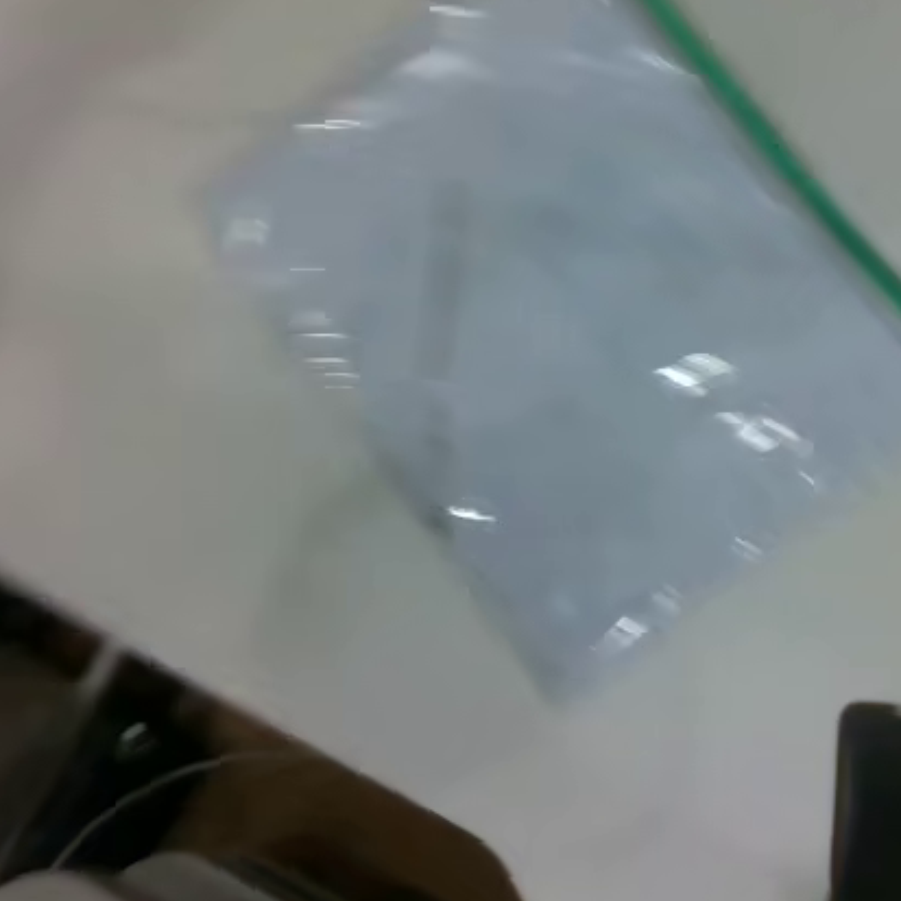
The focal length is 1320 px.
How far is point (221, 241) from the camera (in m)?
0.636
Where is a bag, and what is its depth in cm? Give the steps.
Location: (572, 315)
Endpoints: (378, 72), (775, 541)
Size in pixels = √((775 - 378)² + (541 - 72)²) = 614 px
Physical size ≈ 29.5 cm
Depth = focal length · physical size / size in pixels = 1320 · 29.5 / 614 = 63.4 cm
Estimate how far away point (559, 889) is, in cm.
56.6
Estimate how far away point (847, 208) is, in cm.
59.9
